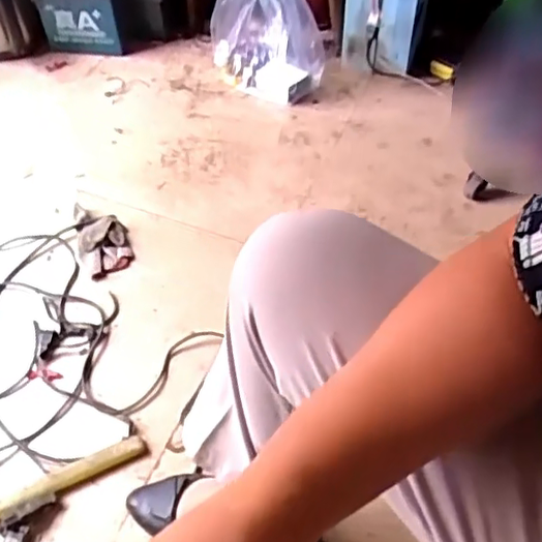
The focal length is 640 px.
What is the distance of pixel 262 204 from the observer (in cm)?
119.0

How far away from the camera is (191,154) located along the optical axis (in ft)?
4.132

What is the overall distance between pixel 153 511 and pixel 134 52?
1.121m

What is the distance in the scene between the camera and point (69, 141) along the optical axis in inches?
49.84

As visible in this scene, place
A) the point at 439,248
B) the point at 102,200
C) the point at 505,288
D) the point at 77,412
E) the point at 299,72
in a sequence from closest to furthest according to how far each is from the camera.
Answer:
1. the point at 505,288
2. the point at 77,412
3. the point at 439,248
4. the point at 102,200
5. the point at 299,72

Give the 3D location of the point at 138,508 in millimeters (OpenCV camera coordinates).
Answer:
(-163, 291, 794)

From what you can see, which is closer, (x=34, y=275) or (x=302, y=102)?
(x=34, y=275)

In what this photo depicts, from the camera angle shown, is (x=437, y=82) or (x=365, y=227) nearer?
(x=365, y=227)

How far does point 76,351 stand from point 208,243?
0.295m

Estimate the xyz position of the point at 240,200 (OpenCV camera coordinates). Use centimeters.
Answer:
(-5.7, -13.2, 117.7)

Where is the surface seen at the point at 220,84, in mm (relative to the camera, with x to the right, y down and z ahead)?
(-113, -421, 1420)

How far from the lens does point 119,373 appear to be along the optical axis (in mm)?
946

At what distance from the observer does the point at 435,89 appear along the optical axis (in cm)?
143.4

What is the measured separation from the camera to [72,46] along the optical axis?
149.8 cm

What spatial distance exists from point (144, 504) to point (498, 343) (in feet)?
1.875

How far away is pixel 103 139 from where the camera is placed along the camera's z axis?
4.229 feet

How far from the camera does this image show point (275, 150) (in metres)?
1.274

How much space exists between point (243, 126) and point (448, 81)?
0.483 metres

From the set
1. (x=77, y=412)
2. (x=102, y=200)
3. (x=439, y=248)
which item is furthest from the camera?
(x=102, y=200)

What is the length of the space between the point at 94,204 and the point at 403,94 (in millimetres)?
724

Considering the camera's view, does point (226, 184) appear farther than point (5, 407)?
Yes

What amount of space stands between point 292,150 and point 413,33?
45.8 centimetres

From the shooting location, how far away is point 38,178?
1.228 meters
